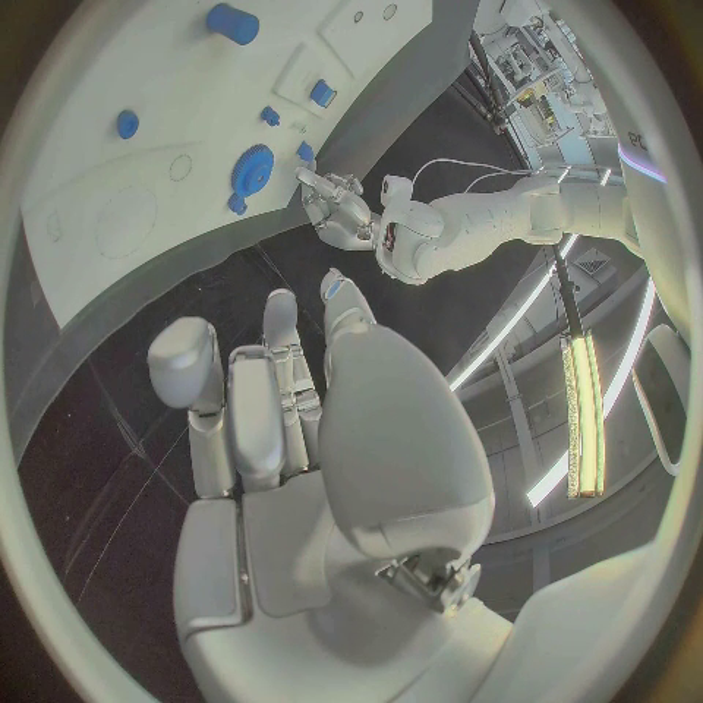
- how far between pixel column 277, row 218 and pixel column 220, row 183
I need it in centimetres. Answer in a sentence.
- A straight line from pixel column 277, row 218 to pixel column 220, row 183 would be 22.2 centimeters long.
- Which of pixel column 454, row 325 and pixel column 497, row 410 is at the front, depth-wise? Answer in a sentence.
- Comparing pixel column 454, row 325 with pixel column 497, row 410, the nearer to the camera is pixel column 454, row 325.
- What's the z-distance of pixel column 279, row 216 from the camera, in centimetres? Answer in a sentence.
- In this image, the depth of pixel column 279, row 216 is roughly 37.6 centimeters.
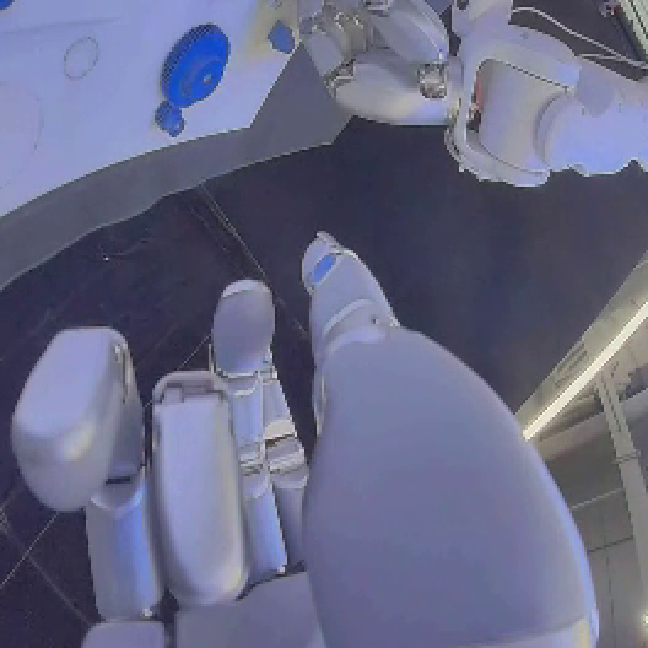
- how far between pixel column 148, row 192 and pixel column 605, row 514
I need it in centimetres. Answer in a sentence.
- A straight line from pixel column 148, row 192 to pixel column 605, row 514 would be 322.3 centimeters long.
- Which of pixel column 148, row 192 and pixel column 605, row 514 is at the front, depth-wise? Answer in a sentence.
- Comparing pixel column 148, row 192 with pixel column 605, row 514, the nearer to the camera is pixel column 148, row 192.
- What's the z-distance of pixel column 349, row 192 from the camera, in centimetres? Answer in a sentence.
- In this image, the depth of pixel column 349, row 192 is roughly 105.1 centimeters.
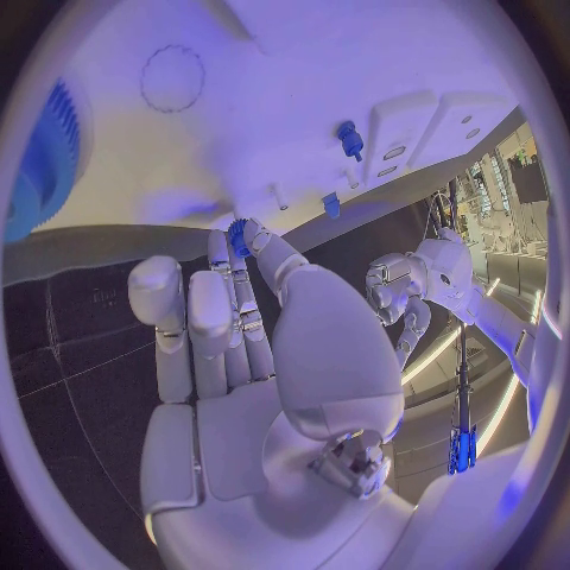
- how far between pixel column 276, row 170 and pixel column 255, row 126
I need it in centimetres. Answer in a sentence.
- A straight line from pixel column 276, row 170 to pixel column 255, row 126 would be 4.5 centimeters long.
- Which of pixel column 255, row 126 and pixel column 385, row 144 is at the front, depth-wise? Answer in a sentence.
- Comparing pixel column 255, row 126 with pixel column 385, row 144, the nearer to the camera is pixel column 255, row 126.
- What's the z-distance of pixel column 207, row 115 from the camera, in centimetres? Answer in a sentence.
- In this image, the depth of pixel column 207, row 115 is roughly 5.1 centimeters.
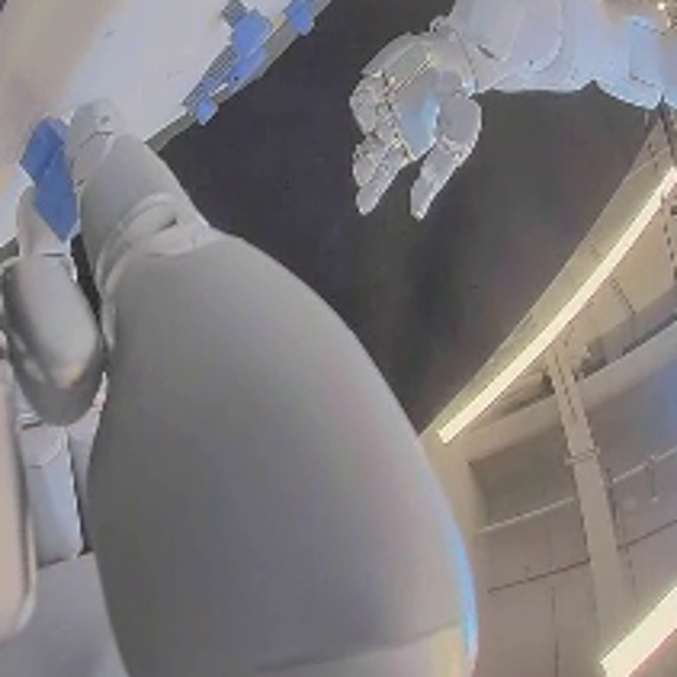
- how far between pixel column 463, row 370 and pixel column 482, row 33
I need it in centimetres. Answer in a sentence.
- A straight line from pixel column 463, row 370 to pixel column 482, row 33 would be 122.1 centimeters long.
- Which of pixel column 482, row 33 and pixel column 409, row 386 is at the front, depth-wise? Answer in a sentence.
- Comparing pixel column 482, row 33 with pixel column 409, row 386, the nearer to the camera is pixel column 482, row 33.
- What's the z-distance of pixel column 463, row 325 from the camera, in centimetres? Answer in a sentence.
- In this image, the depth of pixel column 463, row 325 is roughly 144.9 centimeters.
